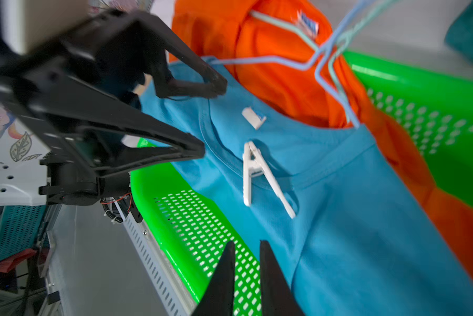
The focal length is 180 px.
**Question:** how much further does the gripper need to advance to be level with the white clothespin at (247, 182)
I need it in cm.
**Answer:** approx. 7 cm

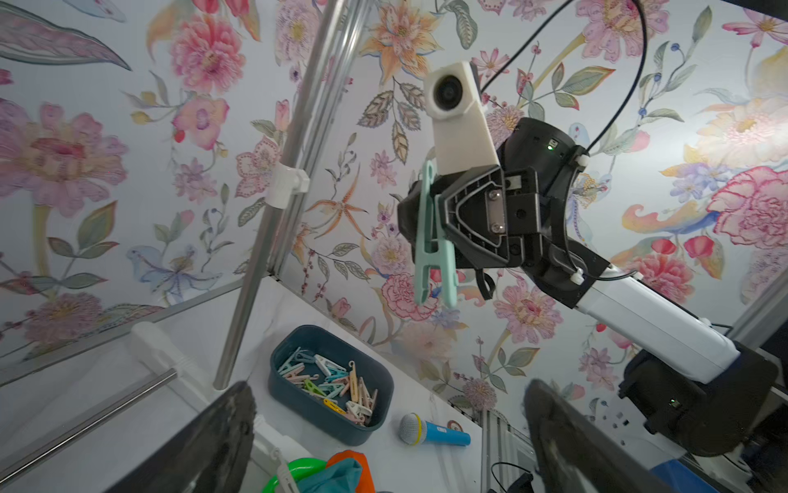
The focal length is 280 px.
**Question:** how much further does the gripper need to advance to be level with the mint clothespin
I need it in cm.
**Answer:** approx. 7 cm

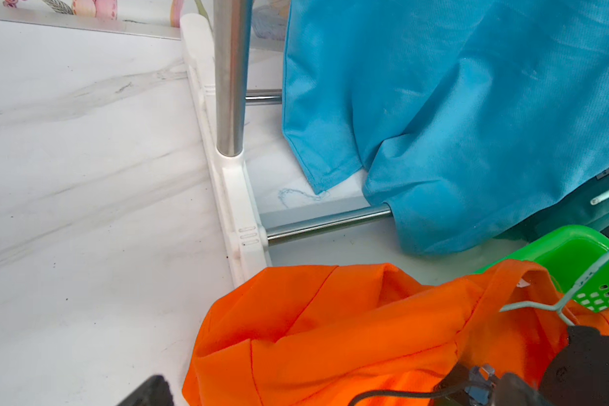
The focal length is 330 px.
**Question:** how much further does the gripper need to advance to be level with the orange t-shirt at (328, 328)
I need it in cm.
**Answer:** approx. 7 cm

